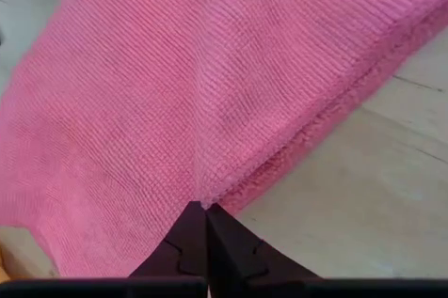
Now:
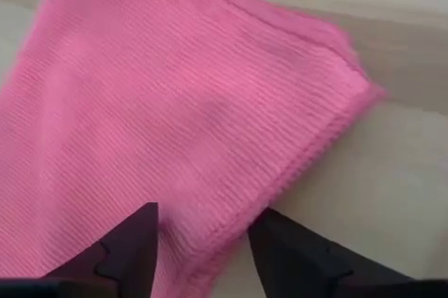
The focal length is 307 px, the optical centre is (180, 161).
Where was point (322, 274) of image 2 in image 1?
on the gripper
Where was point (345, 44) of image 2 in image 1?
out of view
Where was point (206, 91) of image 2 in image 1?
out of view
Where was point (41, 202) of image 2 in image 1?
out of view
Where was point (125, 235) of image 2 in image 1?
on the gripper
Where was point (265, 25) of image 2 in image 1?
out of view
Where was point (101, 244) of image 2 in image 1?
on the gripper
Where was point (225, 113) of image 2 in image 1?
out of view
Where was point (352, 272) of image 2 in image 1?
on the gripper
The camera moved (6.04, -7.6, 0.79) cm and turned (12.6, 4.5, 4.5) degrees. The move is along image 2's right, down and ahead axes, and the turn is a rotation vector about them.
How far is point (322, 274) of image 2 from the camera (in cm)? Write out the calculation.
Same point in image 1: it moves with the camera, so can't triangulate
Depth by eye ≈ 6.3 cm
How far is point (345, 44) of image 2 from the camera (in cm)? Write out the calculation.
Same point in image 1: out of view, so can't triangulate
Depth by eye ≈ 10.0 cm
